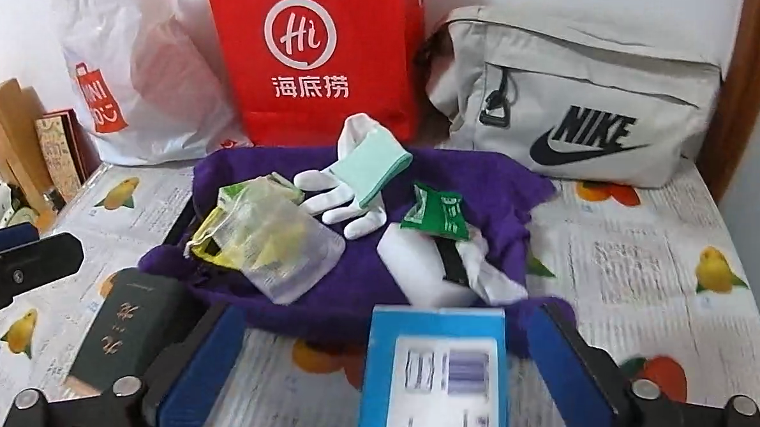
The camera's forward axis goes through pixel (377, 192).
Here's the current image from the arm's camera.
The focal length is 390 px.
Question: Identify the glove and give its position relative to the camera as x, y, z in centimetres, using the axes x right, y down, z forward.
Answer: (-4.4, 0.1, 40.2)

Question: In centimetres, what is the displacement from the camera's optical center to the pouch? Use the axes x right, y down, z forward.
Answer: (-9.2, 4.1, 33.9)

